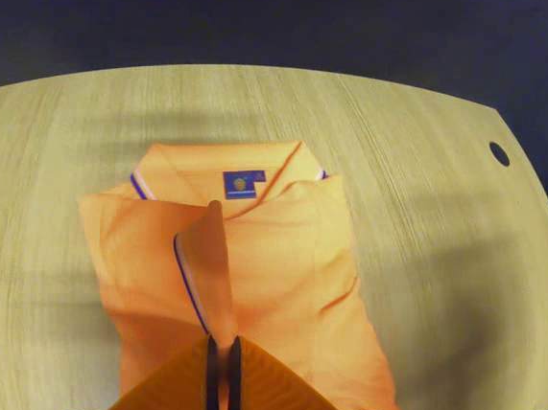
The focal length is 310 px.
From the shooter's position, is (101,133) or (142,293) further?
(101,133)

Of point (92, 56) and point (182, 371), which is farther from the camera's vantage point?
point (92, 56)

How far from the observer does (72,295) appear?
0.663ft

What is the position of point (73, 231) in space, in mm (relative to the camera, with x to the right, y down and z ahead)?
(-177, 25, 230)

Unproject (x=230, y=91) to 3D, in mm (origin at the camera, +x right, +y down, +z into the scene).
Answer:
(-50, -164, 363)

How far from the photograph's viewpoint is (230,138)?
1.061 ft

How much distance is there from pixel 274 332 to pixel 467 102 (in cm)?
58.3

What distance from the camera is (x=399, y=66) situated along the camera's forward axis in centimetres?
38.7

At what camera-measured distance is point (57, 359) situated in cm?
17.0

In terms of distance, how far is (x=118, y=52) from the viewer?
0.989 ft

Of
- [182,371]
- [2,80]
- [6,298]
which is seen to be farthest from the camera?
[2,80]

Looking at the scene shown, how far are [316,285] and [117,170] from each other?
22.7cm

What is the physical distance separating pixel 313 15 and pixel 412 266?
328 mm

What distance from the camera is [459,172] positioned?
362mm

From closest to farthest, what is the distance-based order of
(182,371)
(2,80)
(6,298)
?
(182,371) < (6,298) < (2,80)

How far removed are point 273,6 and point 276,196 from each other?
0.798ft

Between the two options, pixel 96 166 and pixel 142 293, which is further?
pixel 96 166

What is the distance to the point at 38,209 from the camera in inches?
9.10

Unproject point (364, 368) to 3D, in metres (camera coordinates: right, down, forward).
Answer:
(0.084, 0.157, 0.223)

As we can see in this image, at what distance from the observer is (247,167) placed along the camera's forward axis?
29.7 centimetres

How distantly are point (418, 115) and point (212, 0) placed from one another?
0.332m

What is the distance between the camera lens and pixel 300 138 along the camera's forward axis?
1.137 feet

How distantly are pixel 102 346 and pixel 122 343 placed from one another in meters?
0.020
